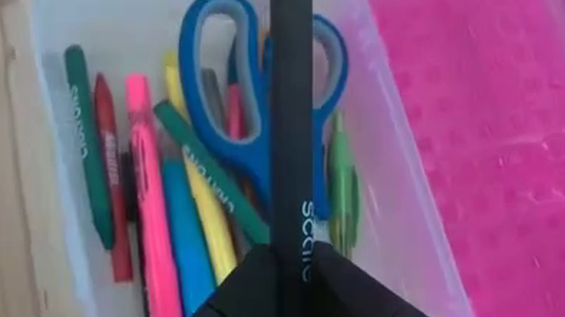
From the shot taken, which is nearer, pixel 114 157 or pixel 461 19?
pixel 114 157

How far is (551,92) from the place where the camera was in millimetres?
254

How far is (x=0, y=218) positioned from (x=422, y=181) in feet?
0.552

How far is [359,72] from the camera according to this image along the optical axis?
20.3cm

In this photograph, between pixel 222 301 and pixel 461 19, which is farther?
pixel 461 19

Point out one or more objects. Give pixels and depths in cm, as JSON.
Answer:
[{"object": "black pen", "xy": [290, 93], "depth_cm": 10.6}, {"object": "box", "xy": [211, 151], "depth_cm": 17.9}, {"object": "pink lid", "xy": [514, 138], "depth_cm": 24.2}]

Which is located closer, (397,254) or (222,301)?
(222,301)

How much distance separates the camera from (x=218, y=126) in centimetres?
18.1

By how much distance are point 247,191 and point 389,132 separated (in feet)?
0.208

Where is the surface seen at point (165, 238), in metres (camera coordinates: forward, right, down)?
(0.168, -0.043, 0.030)

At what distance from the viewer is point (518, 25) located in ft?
0.852

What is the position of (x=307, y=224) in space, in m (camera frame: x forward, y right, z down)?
(0.103, 0.005, 0.015)

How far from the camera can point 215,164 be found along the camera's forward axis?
7.03 inches

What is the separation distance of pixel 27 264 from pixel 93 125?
0.061 meters

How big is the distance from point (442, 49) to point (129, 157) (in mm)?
163

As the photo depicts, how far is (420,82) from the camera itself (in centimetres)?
23.6

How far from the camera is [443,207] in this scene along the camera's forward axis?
0.222 metres

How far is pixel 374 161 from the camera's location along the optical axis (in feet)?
0.657
